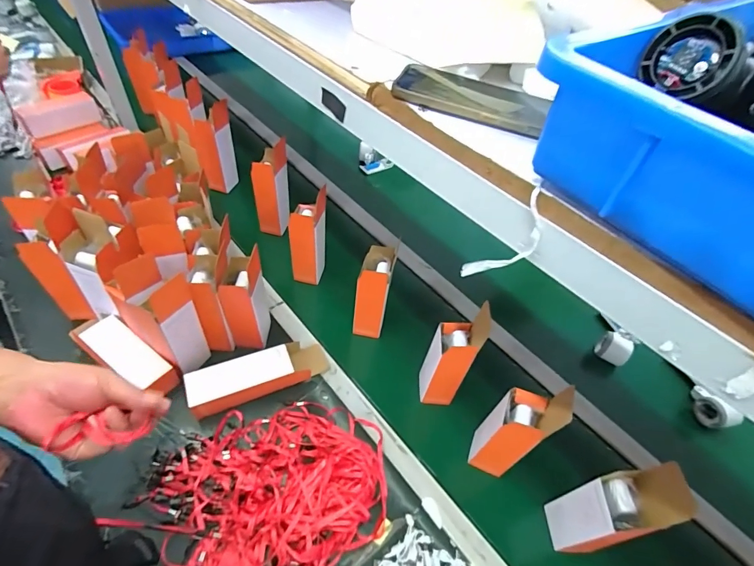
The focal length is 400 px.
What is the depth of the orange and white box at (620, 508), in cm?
54.3
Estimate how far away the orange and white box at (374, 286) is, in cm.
78.7
